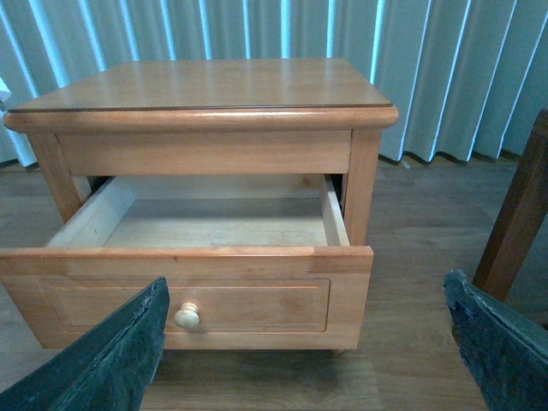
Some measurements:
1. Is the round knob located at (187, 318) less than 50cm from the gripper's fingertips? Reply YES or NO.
YES.
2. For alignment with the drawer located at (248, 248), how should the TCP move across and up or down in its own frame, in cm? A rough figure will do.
The gripper should go 3cm left and 12cm down.
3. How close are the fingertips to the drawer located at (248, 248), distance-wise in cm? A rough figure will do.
Around 23cm, I'd say.
